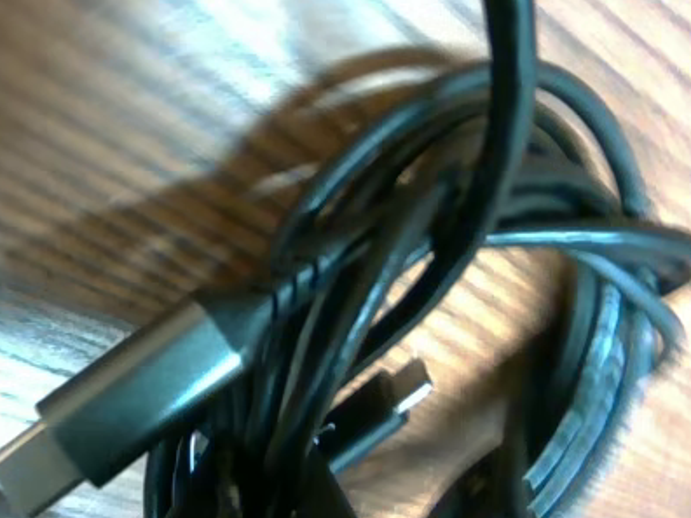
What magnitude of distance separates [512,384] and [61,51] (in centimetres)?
11.1

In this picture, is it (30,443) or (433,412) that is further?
(433,412)

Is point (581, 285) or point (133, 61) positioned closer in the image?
point (133, 61)

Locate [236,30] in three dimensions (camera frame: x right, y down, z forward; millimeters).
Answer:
(-16, -33, 80)

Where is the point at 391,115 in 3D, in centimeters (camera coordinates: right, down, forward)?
(0.7, -2.2, 9.0)

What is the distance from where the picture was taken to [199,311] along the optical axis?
0.075 m

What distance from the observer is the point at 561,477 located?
12.8cm

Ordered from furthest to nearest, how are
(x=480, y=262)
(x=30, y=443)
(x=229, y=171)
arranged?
(x=480, y=262) → (x=229, y=171) → (x=30, y=443)

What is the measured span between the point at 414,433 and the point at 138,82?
0.094 metres

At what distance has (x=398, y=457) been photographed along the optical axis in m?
0.132

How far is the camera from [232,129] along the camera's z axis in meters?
0.086

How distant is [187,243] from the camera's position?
0.297 ft

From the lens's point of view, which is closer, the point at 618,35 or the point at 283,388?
the point at 283,388

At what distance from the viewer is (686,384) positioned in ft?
0.539

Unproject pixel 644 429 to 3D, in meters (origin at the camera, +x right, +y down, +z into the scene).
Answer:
(0.081, 0.047, 0.166)

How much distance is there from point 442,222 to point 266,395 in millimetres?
38

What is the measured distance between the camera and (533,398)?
0.426ft

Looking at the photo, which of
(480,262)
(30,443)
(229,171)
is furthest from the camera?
(480,262)

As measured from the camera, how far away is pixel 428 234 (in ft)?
0.296

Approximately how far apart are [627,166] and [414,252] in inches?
1.87

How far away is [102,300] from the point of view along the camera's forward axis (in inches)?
3.48

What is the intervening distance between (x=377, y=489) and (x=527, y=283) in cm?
5.8

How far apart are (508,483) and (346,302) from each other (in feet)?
0.218
